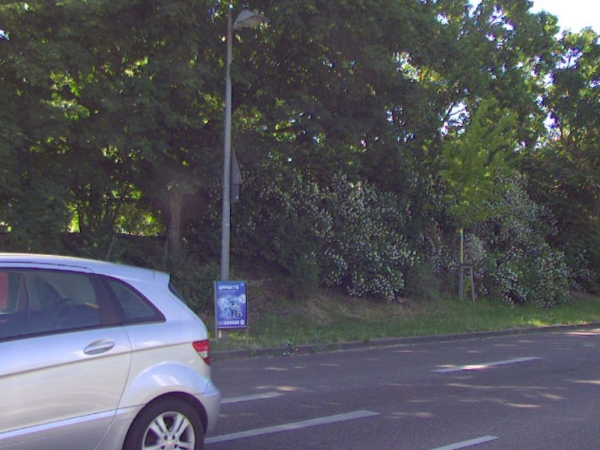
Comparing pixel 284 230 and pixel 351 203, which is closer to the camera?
pixel 284 230

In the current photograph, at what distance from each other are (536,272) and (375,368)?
16012mm

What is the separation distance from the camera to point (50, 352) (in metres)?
4.21

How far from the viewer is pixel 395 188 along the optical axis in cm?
2554

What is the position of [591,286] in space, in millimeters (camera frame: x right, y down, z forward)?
(12094, 2505, 30406)

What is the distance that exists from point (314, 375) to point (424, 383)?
5.37ft

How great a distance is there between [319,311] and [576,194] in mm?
19178

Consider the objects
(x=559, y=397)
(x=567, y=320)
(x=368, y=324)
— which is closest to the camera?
(x=559, y=397)

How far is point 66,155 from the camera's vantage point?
14.2 m

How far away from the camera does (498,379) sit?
395 inches

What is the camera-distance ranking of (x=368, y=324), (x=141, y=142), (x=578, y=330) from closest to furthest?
(x=141, y=142), (x=368, y=324), (x=578, y=330)

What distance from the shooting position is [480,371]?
1089 centimetres

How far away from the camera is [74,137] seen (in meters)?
13.3

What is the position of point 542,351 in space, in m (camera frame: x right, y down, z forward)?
(4.63, 2.34, 13.85)

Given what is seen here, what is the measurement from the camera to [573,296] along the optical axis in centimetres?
2544

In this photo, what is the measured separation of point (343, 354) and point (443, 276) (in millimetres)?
12868

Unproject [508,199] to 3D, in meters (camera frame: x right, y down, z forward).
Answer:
(7.87, -0.89, 27.60)

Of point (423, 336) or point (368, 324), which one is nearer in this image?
point (423, 336)

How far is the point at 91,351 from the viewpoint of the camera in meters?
4.41

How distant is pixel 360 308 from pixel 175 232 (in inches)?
230

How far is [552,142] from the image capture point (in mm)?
36959

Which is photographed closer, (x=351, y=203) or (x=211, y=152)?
(x=211, y=152)

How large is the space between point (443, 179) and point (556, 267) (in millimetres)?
4962
